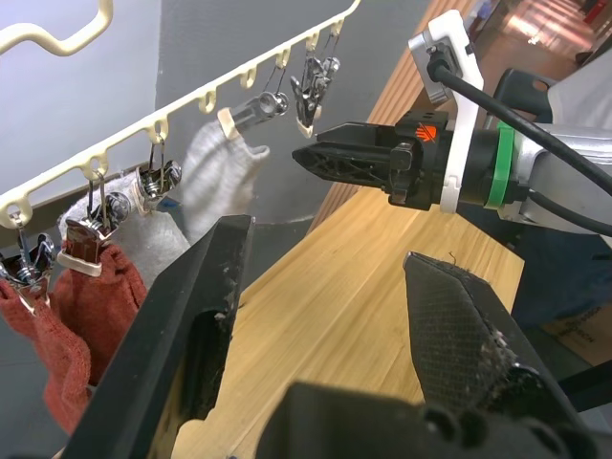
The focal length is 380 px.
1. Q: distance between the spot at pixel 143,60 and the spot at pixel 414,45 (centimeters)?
84.1
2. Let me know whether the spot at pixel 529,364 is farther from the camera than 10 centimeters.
no
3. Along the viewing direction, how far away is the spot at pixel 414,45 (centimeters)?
20.6
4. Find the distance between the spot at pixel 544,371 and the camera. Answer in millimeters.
61
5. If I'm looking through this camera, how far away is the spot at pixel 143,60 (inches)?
34.0
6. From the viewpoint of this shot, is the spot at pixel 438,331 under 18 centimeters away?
yes
